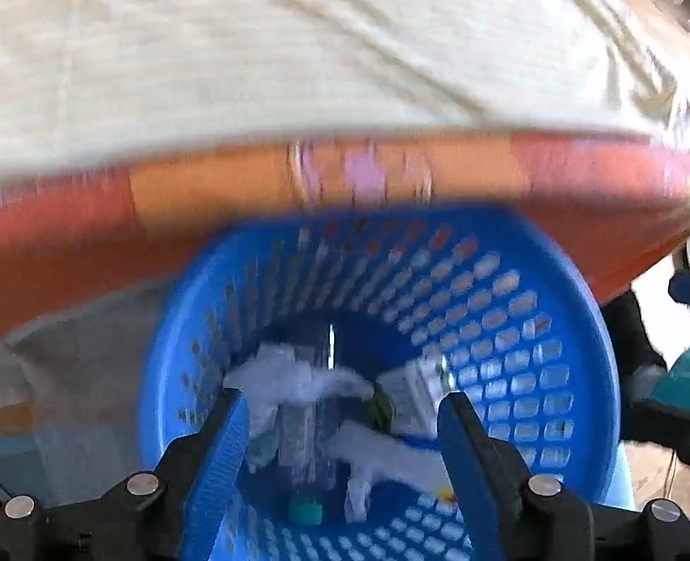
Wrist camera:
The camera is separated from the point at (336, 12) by 170 millimeters.
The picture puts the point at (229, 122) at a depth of 142 millimeters.
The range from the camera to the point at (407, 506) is 347 millimeters.
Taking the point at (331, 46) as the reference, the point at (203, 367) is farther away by 77 millimeters.
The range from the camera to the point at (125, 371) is 383 millimeters.
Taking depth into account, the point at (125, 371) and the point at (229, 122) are 331 millimeters apart.
